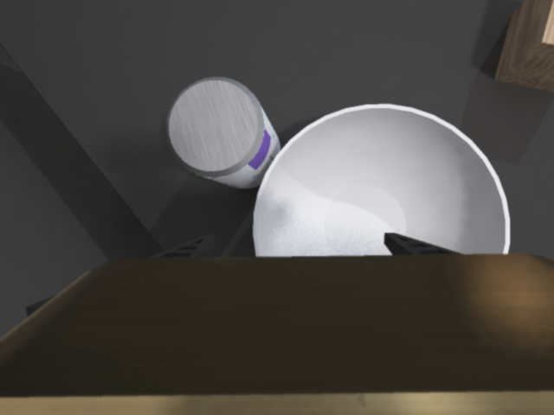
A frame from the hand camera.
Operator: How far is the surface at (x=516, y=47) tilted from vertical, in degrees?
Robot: 0
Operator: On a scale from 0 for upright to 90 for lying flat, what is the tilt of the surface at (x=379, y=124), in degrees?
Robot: 20
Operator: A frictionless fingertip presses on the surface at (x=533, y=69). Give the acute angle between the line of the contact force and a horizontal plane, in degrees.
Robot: 0
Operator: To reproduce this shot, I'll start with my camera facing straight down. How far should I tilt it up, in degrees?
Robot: 7
